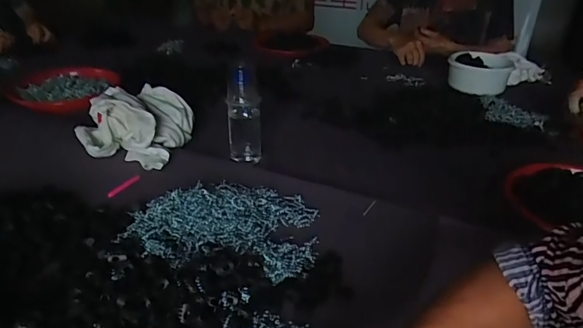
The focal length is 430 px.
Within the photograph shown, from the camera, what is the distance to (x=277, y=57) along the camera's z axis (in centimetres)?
136.0

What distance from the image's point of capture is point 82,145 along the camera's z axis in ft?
2.543

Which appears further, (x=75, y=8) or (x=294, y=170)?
(x=75, y=8)

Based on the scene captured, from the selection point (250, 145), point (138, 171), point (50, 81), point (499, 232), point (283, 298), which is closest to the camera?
point (283, 298)

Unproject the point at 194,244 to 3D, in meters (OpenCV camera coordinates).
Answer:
(-0.130, 0.108, 0.571)

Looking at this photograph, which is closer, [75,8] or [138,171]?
[138,171]

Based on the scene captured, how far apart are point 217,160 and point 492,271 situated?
520 mm

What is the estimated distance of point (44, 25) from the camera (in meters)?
1.503

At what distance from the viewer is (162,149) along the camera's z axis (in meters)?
0.756

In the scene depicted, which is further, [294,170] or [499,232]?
[294,170]

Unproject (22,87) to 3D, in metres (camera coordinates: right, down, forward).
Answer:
(-0.677, -0.194, 1.073)

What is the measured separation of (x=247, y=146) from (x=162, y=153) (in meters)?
0.168

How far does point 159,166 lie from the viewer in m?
0.747

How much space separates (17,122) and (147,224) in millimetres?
512

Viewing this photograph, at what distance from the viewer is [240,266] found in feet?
1.664

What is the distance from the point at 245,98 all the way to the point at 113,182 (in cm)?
26.1

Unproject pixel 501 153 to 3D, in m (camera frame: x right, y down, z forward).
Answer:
(0.421, -0.021, 0.853)

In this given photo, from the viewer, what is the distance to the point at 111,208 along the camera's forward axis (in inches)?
25.20

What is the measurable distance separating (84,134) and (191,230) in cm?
35.9

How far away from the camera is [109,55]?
138.2cm

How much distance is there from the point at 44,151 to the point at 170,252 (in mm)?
403

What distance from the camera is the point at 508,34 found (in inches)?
55.47

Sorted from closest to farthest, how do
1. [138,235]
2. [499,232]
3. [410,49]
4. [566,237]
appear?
[566,237] < [138,235] < [499,232] < [410,49]
